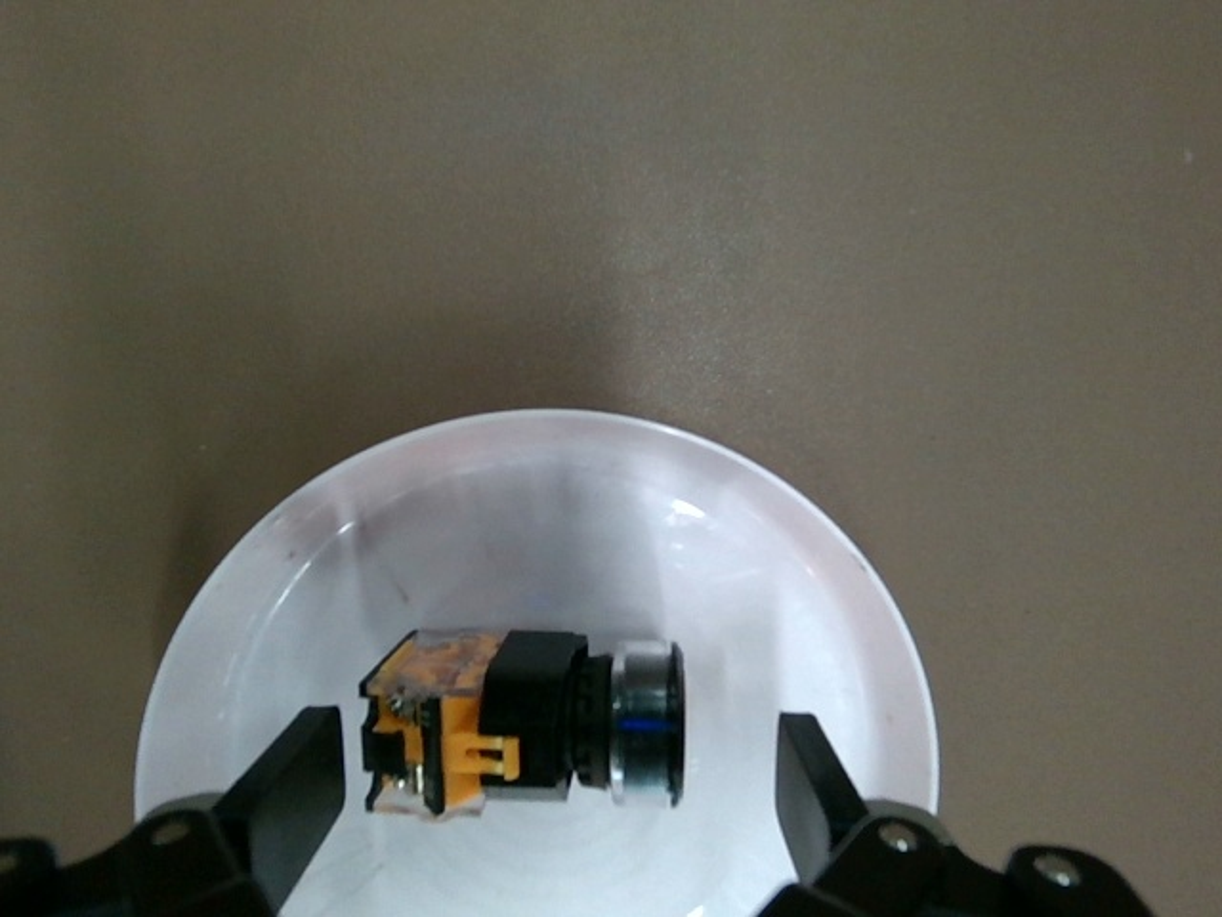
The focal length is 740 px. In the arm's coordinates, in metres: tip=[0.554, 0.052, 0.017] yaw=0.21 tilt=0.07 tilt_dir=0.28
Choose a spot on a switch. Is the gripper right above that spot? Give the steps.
Switch: pixel (526, 723)
Going straight down, the gripper lands at: (567, 730)
Offset right in the picture ≈ -0.009 m
Offset up in the picture ≈ 0.008 m
Picture right, in the arm's axes = (cos(yaw), sin(yaw)) = (cos(0.21), sin(0.21)) = (0.978, 0.208)
Picture up, in the arm's axes = (-sin(yaw), cos(yaw)) = (-0.208, 0.978)
Move = offset right * picture right + offset up * picture up = -0.009 * (0.978, 0.208) + 0.008 * (-0.208, 0.978) = (-0.010, 0.006) m
New position = tip + move = (0.554, 0.052) + (-0.010, 0.006) = (0.544, 0.058) m
Distance to move = sqrt((-0.010)^2 + 0.006^2) = 0.012 m
Lined up (within 0.02 m)? 0.012 < 0.02, so yes
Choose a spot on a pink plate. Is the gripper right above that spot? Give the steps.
Pink plate: pixel (537, 518)
Going straight down, the gripper lands at: (567, 730)
Offset right in the picture ≈ -0.006 m
Offset up in the picture ≈ 0.044 m
Picture right, in the arm's axes = (cos(yaw), sin(yaw)) = (cos(0.21), sin(0.21)) = (0.978, 0.208)
Picture up, in the arm's axes = (-sin(yaw), cos(yaw)) = (-0.208, 0.978)
Move = offset right * picture right + offset up * picture up = -0.006 * (0.978, 0.208) + 0.044 * (-0.208, 0.978) = (-0.015, 0.042) m
New position = tip + move = (0.554, 0.052) + (-0.015, 0.042) = (0.539, 0.094) m
Distance to move = sqrt((-0.015)^2 + 0.042^2) = 0.045 m
Lined up (within 0.02 m)? 0.045 >= 0.02, so no
